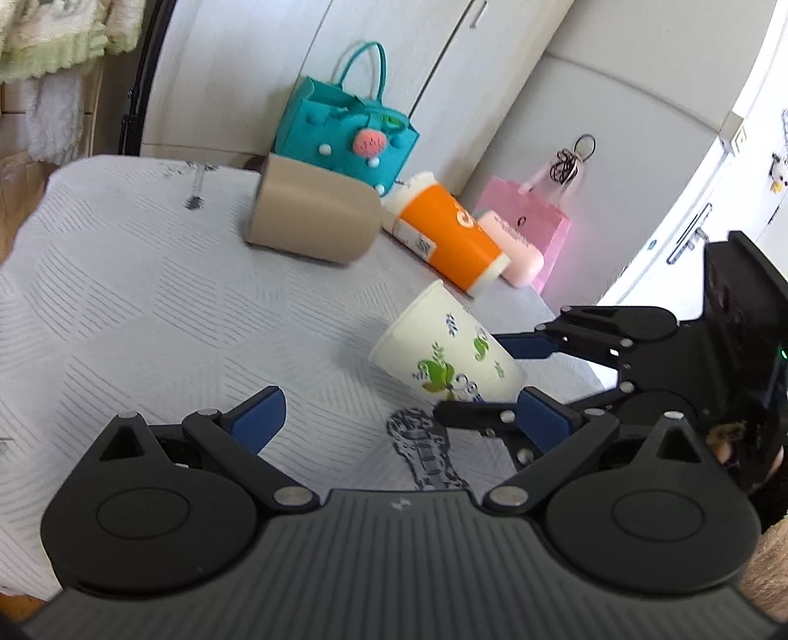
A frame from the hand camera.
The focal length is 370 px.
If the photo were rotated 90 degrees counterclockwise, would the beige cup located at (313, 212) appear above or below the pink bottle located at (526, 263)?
below
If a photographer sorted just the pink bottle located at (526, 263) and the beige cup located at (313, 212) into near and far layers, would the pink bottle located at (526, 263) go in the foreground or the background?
the background
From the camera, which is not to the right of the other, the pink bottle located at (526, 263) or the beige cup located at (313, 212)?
the beige cup
